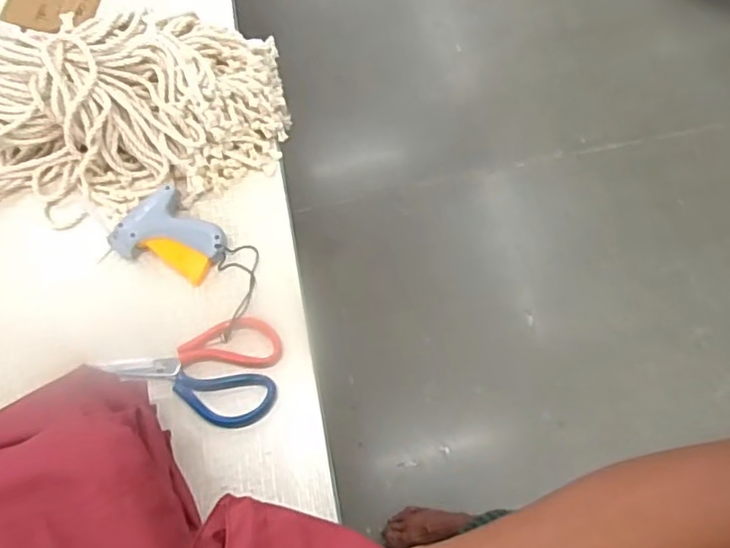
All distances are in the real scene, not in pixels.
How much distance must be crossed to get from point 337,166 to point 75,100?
98.2 cm

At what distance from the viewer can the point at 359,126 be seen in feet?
5.516

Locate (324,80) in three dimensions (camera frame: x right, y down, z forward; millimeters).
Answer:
(-118, -592, 1755)

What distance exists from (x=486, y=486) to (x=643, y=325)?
54.3cm

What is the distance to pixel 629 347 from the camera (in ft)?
4.565

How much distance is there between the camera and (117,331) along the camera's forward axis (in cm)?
66.2

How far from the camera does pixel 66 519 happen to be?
18.25 inches

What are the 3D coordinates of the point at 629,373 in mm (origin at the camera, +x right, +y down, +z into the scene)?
(625, 228, 1372)

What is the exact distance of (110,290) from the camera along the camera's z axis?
0.678 meters

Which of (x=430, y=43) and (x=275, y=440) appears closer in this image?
(x=275, y=440)

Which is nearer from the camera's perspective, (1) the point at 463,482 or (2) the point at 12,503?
(2) the point at 12,503

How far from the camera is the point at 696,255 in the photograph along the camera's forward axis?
56.83 inches

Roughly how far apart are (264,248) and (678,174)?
129.9cm

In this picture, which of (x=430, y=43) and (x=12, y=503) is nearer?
(x=12, y=503)

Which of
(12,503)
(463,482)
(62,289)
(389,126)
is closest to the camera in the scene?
(12,503)

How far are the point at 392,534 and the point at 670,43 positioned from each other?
1542mm

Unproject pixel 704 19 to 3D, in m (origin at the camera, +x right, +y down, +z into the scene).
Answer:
(1.059, -0.795, 1.715)

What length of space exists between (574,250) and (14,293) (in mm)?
1223

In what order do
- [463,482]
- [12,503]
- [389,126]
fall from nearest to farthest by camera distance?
[12,503]
[463,482]
[389,126]

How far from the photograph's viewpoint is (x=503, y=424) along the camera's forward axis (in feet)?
4.402

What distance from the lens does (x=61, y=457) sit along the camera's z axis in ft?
1.551

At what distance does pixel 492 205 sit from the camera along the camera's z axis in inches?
59.93

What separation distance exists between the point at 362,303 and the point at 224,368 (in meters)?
0.787
